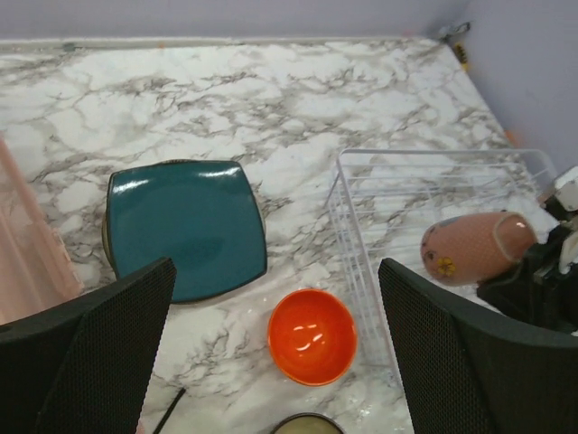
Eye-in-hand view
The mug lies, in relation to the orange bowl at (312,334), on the right side of it in the image.
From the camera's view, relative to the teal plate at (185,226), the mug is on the right.
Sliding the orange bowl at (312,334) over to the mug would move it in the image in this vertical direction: up.
